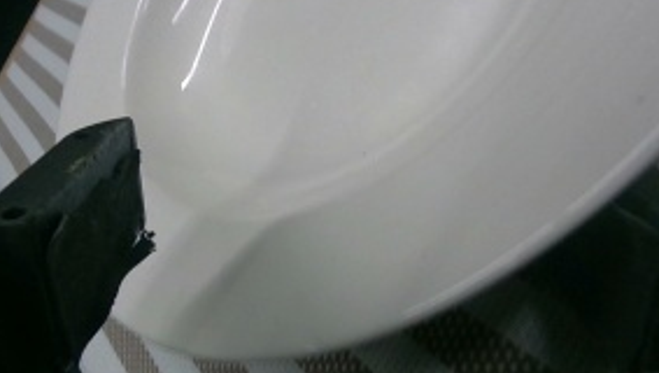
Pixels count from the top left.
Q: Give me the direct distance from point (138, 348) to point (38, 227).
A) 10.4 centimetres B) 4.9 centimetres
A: A
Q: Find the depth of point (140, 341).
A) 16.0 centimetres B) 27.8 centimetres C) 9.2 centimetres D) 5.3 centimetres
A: A
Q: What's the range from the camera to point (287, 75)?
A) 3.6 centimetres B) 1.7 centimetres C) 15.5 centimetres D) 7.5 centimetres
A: C
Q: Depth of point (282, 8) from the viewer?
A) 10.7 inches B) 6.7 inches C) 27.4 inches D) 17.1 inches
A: B
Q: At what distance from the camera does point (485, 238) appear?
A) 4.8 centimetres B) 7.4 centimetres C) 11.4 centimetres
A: B
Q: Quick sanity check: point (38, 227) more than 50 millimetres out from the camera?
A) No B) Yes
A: B
